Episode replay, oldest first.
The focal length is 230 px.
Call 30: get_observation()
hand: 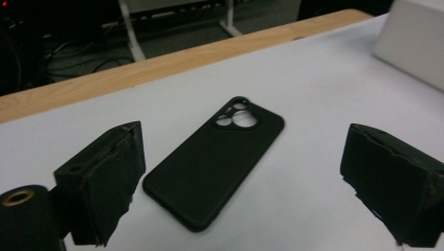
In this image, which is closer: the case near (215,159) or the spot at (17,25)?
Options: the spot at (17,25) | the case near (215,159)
the case near (215,159)
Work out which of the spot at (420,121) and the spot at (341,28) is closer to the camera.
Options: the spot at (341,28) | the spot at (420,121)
the spot at (420,121)
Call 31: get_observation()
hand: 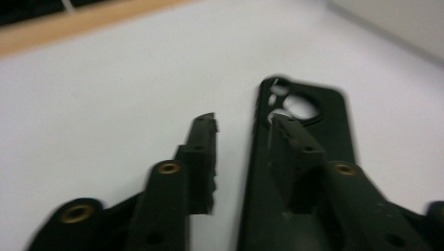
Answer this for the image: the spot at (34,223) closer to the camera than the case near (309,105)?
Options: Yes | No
Yes
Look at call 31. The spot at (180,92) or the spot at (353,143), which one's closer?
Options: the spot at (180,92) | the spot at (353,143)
the spot at (353,143)
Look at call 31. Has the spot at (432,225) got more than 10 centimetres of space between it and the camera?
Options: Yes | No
No
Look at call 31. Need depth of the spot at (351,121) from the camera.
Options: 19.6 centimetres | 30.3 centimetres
19.6 centimetres
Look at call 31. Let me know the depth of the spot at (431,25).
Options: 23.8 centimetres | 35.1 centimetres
23.8 centimetres
